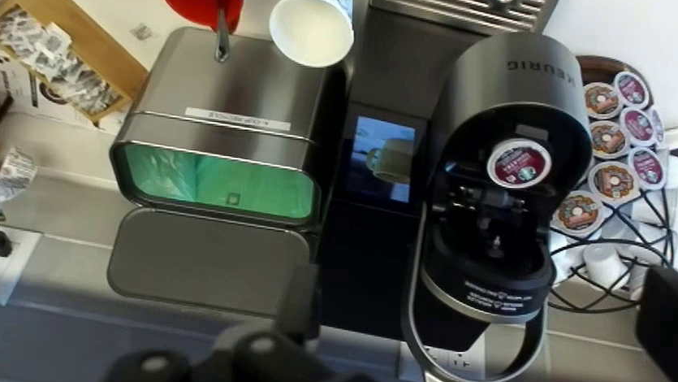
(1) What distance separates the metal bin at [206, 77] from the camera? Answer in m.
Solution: From the viewpoint of this photo, the metal bin at [206, 77] is 0.726 m away.
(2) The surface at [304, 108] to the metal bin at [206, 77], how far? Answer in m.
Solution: As the crow flies, the surface at [304, 108] to the metal bin at [206, 77] is 0.124 m.
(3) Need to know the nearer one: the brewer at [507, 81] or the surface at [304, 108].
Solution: For the brewer at [507, 81] versus the surface at [304, 108], closer to the camera is the brewer at [507, 81].
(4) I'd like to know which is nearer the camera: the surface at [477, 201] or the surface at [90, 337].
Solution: Between the surface at [477, 201] and the surface at [90, 337], the one closer to the camera is the surface at [477, 201].
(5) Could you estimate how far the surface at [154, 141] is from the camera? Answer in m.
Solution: The estimated depth of the surface at [154, 141] from the camera is 0.656 m.
